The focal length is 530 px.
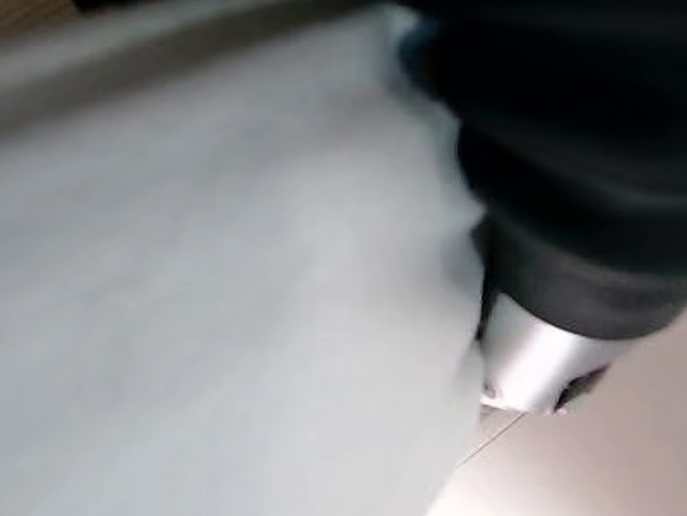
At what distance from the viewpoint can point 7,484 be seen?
2.67 inches

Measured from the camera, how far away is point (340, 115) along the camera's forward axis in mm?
92

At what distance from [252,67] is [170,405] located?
5.3 cm

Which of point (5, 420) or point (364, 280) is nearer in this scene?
point (5, 420)

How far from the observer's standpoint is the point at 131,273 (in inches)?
3.03

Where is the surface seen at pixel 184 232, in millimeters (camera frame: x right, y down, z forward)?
(-24, -4, 81)

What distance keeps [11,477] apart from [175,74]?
0.200ft

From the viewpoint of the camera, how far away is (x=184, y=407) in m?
0.08

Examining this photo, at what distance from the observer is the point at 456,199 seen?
106 millimetres

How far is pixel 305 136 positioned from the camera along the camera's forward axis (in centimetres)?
8.9

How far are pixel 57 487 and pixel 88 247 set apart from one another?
0.118ft

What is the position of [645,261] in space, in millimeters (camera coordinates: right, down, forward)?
(44, 1, 85)

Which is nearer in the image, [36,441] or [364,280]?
[36,441]

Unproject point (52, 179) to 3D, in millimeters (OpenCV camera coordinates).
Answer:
(-38, -10, 69)

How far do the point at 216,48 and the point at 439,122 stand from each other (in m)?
0.04

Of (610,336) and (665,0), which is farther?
(610,336)

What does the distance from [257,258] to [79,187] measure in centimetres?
2.9

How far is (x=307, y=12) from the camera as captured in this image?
8.7 cm

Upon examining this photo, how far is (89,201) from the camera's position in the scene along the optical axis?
0.238 feet

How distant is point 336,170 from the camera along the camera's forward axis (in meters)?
0.09

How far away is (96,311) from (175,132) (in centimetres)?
2.8
